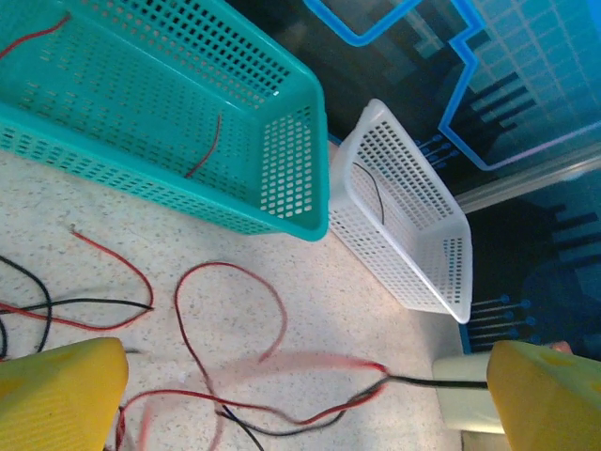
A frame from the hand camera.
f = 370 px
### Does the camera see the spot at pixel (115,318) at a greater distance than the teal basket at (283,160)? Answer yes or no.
No.

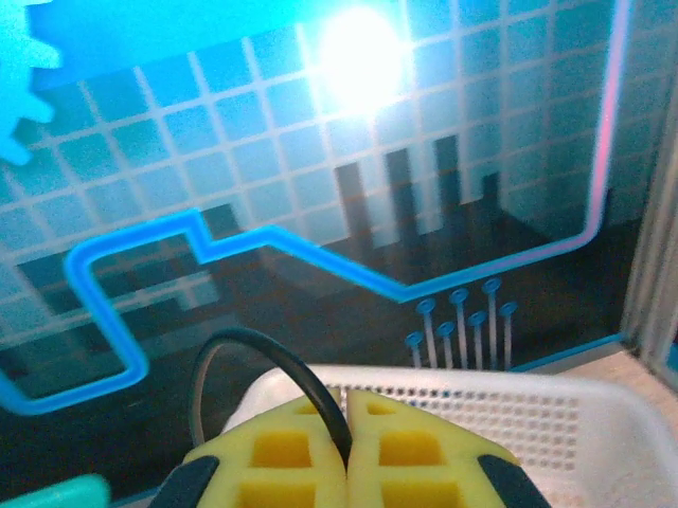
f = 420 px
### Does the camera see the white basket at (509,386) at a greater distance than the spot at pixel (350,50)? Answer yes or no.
Yes.

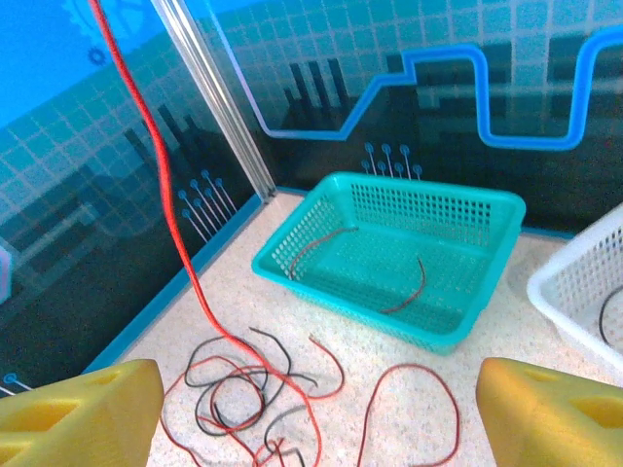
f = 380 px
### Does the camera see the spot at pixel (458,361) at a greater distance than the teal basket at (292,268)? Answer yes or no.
No.

